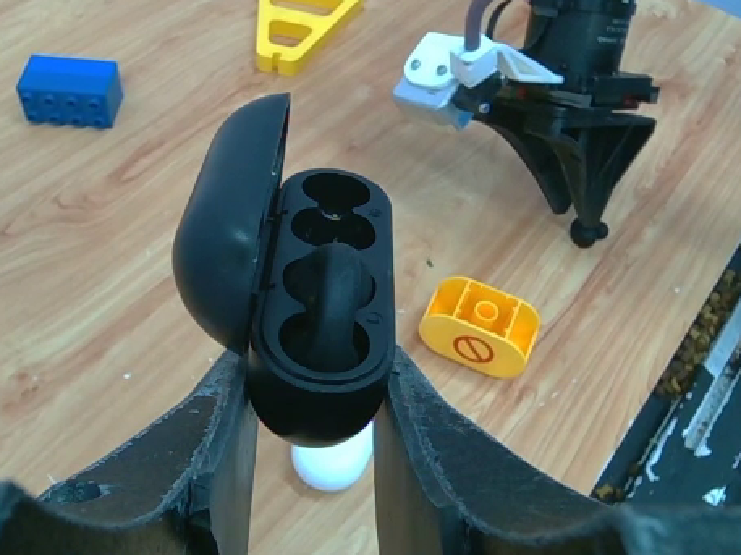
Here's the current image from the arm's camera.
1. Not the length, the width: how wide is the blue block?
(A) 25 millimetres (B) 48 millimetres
B
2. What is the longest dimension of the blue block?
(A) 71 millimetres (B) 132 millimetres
A
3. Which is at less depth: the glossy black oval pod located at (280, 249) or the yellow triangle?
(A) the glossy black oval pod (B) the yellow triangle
A
